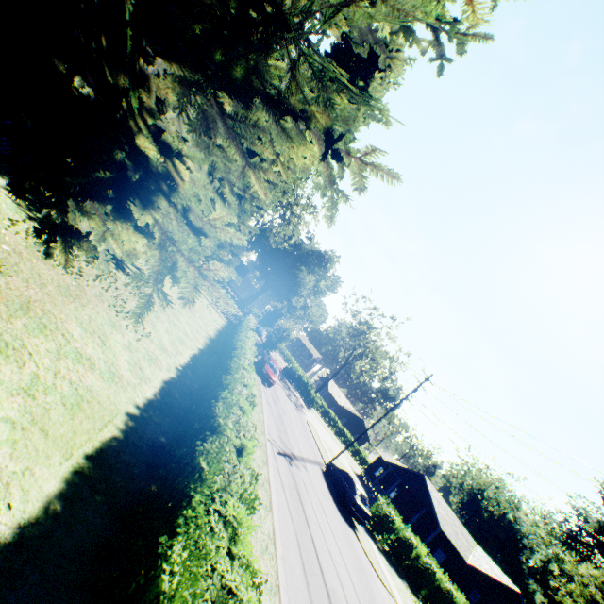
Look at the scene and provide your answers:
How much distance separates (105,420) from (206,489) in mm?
3197

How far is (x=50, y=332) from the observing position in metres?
6.21

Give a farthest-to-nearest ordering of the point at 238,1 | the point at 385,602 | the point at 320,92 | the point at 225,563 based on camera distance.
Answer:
the point at 385,602, the point at 320,92, the point at 238,1, the point at 225,563

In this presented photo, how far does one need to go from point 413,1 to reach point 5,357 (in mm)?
7311

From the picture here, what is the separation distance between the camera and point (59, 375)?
564cm

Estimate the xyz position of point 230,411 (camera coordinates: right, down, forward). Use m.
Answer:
(-1.59, 2.44, 6.76)

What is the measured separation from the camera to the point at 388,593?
1528cm

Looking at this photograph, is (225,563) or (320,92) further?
(320,92)

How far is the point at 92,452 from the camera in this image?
16.7ft

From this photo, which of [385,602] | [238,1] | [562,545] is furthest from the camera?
[562,545]

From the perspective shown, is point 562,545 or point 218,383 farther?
point 562,545

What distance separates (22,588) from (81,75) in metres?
6.72

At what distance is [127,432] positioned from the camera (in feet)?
20.4

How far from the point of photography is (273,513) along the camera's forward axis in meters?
9.47

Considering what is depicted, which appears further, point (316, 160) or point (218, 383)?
point (218, 383)

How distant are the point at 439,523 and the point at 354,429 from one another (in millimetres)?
42774

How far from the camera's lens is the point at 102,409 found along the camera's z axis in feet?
19.8

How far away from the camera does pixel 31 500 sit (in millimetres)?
3775

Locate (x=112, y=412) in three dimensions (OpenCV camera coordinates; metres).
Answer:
(-3.90, 2.29, 6.23)

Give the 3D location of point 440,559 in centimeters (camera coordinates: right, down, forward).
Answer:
(1382, 2571, 3019)

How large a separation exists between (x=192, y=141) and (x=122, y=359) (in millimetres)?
6134

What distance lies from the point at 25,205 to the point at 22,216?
0.95 m

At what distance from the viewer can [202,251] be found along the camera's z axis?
460cm
